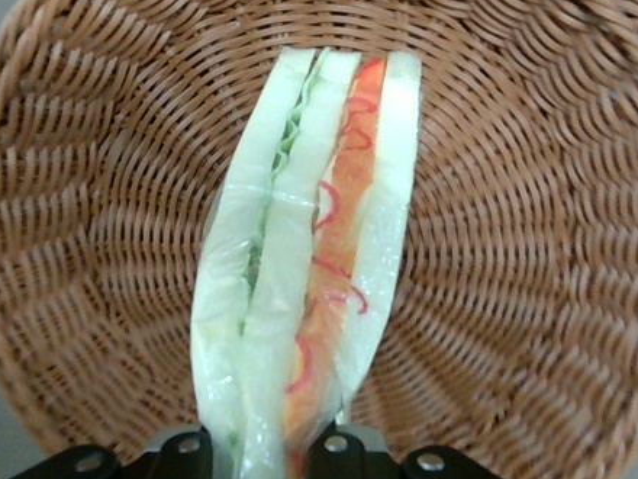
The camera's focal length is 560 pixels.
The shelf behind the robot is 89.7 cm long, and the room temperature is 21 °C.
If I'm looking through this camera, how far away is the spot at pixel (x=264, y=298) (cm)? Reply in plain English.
From the lens, the spot at pixel (x=264, y=298) is about 14.2cm away.
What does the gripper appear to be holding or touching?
A wrapped sandwich
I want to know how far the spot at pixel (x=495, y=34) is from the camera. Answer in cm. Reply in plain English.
From the lens, the spot at pixel (x=495, y=34) is about 22.2cm away.
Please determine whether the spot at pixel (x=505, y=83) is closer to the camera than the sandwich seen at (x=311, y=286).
No.
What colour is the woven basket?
Brown
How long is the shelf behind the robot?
The shelf behind the robot is 89.7 cm long.
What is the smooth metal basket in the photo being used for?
The basket isn't smooth metal; it has a woven wicker look, and there is wrapped food in or over it.
